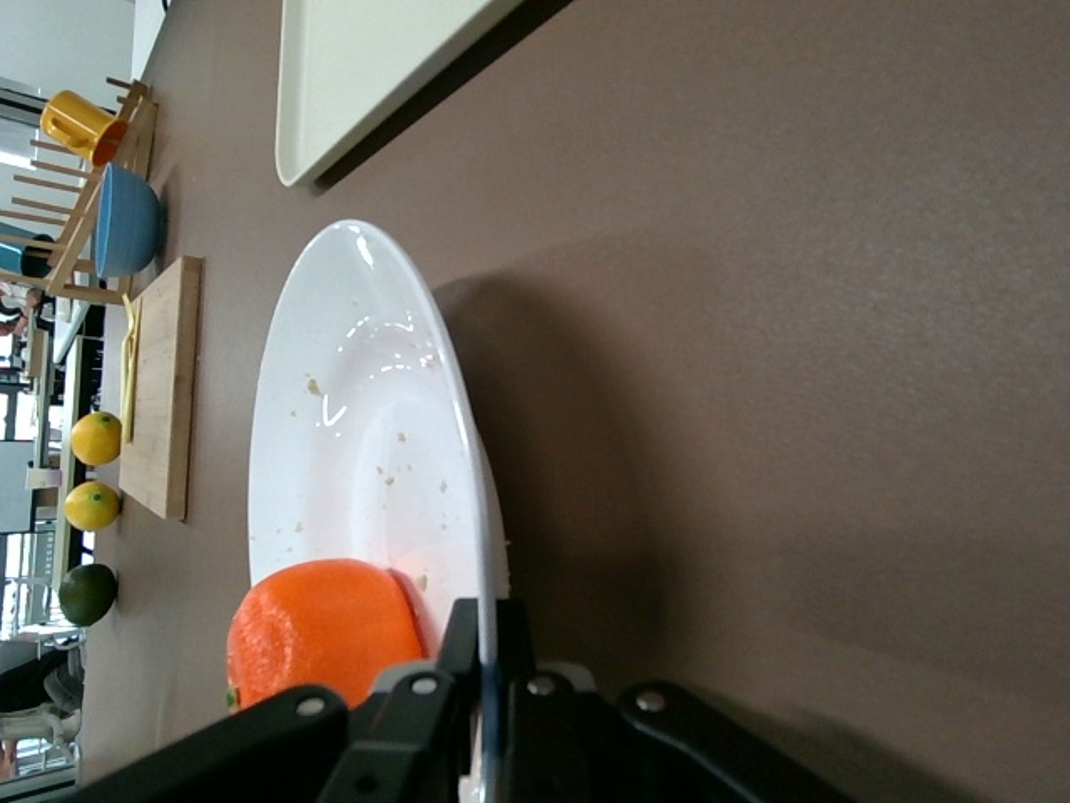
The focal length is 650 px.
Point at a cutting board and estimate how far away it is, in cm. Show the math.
Location: (154, 460)
Opposite edges: (151, 509), (168, 269)
Size in the image = sqrt((168 - 151)^2 + (509 - 269)^2) = 241 px
Actual size ≈ 23.5 cm
Depth = focal length * actual size / size in the image = 650 * 23.5 / 241 = 63.4 cm
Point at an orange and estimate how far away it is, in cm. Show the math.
Location: (325, 623)
Opposite edges: (227, 634), (416, 631)
Size in the image = sqrt((416 - 227)^2 + (634 - 631)^2) = 189 px
Actual size ≈ 5.9 cm
Depth = focal length * actual size / size in the image = 650 * 5.9 / 189 = 20.3 cm
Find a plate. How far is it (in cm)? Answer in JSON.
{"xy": [370, 469], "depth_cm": 25.5}
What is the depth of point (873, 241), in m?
0.124
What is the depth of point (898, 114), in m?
0.121
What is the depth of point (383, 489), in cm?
24.8
